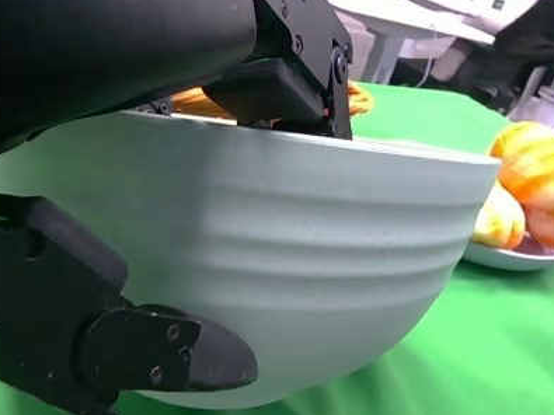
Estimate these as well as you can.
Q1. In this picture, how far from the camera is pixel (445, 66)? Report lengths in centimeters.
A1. 200.5 cm

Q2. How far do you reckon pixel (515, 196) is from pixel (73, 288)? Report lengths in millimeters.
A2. 406 mm

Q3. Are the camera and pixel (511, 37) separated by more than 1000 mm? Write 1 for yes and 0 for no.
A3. 1

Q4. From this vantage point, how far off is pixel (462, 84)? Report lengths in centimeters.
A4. 203.3 cm

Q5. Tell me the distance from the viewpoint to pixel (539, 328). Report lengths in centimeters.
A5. 37.3 cm

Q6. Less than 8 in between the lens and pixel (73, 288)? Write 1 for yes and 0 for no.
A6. 1

